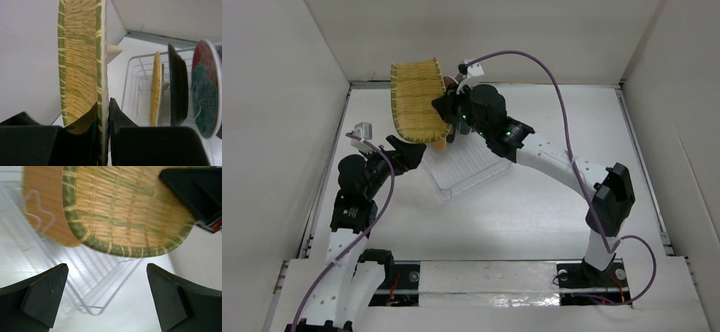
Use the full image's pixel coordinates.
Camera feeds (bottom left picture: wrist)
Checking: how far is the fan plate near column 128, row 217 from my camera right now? 6.4 in
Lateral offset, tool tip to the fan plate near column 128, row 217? right 1.0 in
